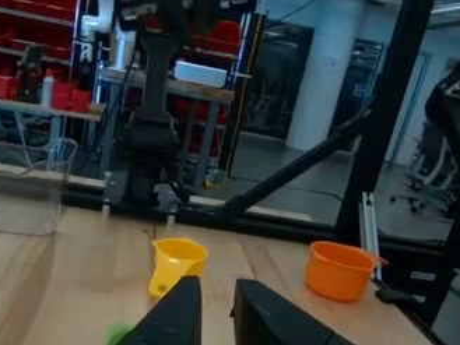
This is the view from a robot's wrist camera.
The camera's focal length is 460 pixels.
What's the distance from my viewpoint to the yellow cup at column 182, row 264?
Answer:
530 millimeters
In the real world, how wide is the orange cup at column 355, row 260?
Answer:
80 millimeters
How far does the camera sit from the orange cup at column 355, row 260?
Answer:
645 millimeters
